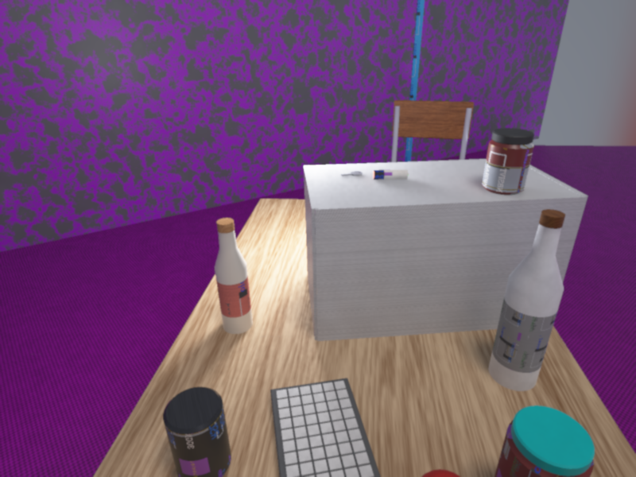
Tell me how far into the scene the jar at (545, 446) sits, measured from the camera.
The jar at (545, 446) sits about 42.8 centimeters away.
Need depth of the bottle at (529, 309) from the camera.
Estimated at 61.9 centimeters.
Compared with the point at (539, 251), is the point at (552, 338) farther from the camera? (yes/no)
Yes
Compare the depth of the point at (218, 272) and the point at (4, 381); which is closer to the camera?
That would be the point at (218, 272).
